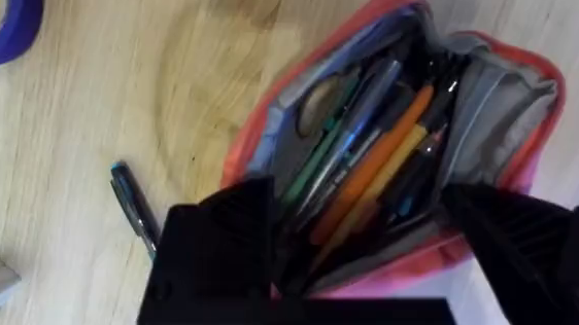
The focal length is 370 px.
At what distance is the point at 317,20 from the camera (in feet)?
0.808

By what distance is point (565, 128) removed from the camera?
24.4cm

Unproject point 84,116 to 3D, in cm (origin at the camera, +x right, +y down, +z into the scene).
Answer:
(-14.9, -3.3, 26.9)

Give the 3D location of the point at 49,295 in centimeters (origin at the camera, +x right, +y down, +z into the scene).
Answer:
(-19.4, 10.8, 29.4)

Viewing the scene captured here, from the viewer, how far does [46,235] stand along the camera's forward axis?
0.286 metres

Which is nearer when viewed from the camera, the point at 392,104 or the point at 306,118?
the point at 392,104

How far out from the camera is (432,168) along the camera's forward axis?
207 mm

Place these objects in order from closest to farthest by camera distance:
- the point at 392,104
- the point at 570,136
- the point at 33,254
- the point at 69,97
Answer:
the point at 392,104 < the point at 570,136 < the point at 69,97 < the point at 33,254

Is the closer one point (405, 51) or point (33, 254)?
point (405, 51)

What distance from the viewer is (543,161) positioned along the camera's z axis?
0.813ft

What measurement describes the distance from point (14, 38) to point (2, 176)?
0.353 ft

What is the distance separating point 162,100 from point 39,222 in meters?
0.141

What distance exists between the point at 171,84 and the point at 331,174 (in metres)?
0.129

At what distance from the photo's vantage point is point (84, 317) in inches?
11.59

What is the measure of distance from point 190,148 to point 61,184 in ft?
0.350

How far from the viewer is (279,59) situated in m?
0.252

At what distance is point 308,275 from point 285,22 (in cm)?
16.1

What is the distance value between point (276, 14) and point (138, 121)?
12.2cm

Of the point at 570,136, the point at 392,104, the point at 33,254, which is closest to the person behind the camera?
the point at 392,104

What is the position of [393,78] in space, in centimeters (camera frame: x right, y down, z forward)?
(5.5, -4.4, 20.2)

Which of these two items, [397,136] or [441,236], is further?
[397,136]

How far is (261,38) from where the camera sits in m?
0.251

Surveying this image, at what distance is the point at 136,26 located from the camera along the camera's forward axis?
25.7 cm
